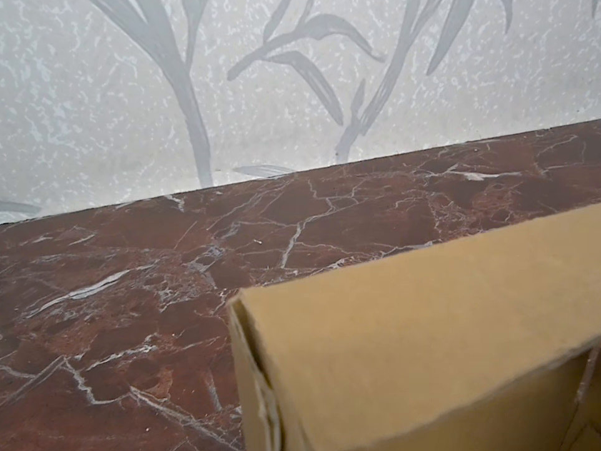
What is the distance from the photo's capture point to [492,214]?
45.6 centimetres

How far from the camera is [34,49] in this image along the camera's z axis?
1.699 ft

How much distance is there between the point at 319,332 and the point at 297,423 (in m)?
0.02

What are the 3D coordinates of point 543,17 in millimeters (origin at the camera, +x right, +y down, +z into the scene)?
(333, -266, 605)

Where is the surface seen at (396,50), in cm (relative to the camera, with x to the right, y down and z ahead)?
(13.1, -22.1, 59.3)

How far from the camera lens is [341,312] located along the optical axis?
0.10m

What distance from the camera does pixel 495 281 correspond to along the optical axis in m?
0.11

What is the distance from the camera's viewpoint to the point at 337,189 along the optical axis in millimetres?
542

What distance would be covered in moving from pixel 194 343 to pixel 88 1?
413 millimetres

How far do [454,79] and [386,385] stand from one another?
0.62 m

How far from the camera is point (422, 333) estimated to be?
90 mm

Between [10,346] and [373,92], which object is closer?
[10,346]

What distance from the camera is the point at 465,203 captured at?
47.7 centimetres

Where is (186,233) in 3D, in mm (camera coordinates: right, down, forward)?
(-133, 9, 489)

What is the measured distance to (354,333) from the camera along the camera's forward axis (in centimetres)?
9.0

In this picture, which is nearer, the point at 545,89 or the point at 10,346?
the point at 10,346

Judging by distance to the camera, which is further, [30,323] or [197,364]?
[30,323]

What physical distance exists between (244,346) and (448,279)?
2.10 inches

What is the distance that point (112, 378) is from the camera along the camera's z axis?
12.48 inches

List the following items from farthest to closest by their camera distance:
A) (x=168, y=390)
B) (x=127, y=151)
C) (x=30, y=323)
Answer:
(x=127, y=151) → (x=30, y=323) → (x=168, y=390)

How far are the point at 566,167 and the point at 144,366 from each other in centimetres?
51.5

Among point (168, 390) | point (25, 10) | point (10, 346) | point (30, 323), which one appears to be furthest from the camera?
point (25, 10)

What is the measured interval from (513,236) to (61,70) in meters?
0.58
